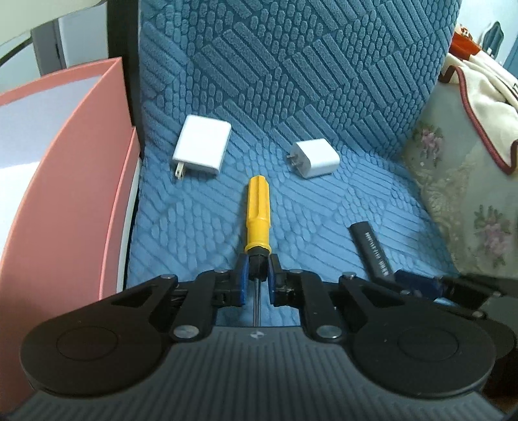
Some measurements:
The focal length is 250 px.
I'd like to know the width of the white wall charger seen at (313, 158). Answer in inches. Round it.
I'd say 2 in.
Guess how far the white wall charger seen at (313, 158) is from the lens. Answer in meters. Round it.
Close to 0.26 m.
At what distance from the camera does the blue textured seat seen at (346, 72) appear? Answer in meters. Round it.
About 0.22 m from the camera.
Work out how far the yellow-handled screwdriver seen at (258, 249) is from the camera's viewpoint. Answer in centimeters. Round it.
About 16 cm from the camera.
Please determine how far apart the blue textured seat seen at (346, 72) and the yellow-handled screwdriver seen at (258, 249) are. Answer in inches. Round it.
About 8 in.
